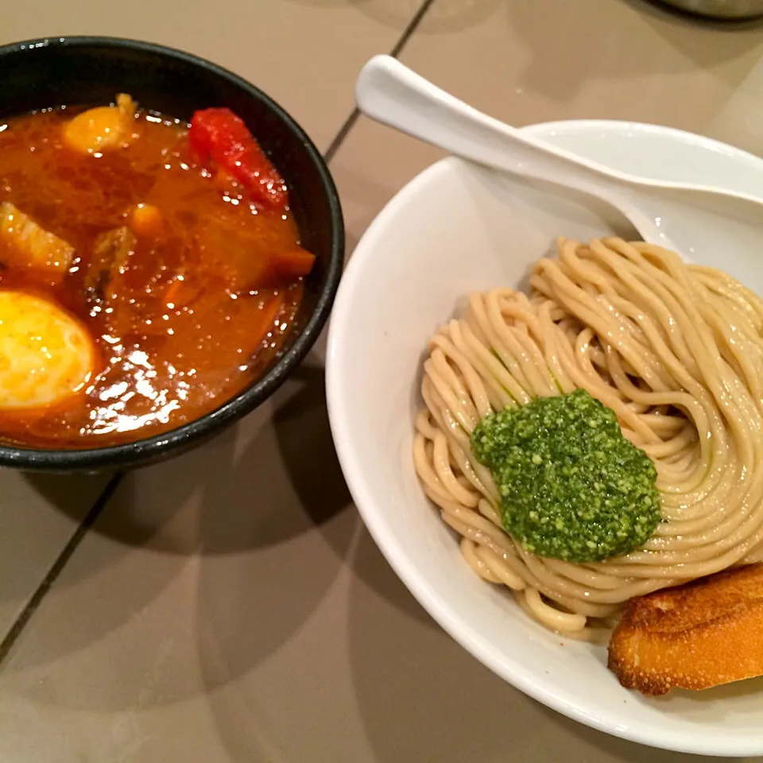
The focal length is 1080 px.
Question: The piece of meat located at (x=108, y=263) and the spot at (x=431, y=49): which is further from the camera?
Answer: The spot at (x=431, y=49).

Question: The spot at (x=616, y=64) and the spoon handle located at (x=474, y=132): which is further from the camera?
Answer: The spot at (x=616, y=64).

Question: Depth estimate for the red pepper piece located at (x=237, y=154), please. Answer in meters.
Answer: 0.368 meters.

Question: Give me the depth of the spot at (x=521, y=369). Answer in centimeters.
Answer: 35.2 centimeters.

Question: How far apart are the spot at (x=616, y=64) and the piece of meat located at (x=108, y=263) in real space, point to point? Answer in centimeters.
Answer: 26.4 centimeters.

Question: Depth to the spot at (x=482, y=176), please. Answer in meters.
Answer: 0.358 meters.

